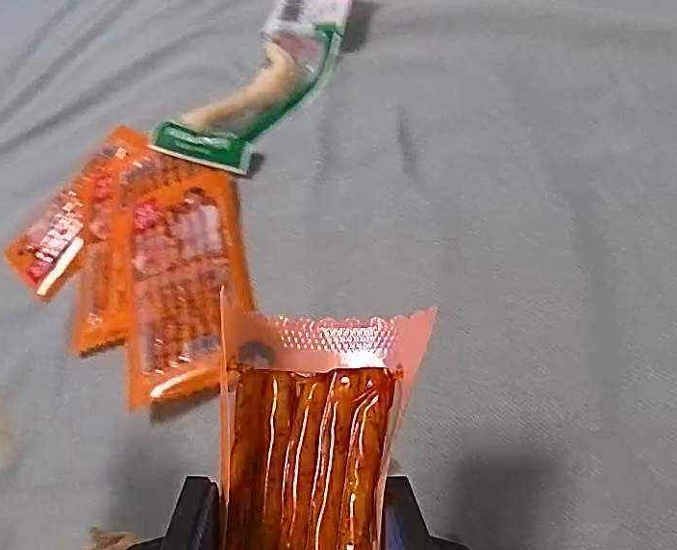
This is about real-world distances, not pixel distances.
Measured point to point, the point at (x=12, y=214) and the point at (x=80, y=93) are 0.102 m apart.
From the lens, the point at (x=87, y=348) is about 0.262 m away.
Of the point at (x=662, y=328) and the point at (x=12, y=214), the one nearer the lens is the point at (x=662, y=328).
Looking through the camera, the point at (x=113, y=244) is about 0.288 m away.
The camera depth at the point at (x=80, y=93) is 0.383 m.
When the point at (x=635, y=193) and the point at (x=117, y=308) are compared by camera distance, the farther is the point at (x=117, y=308).
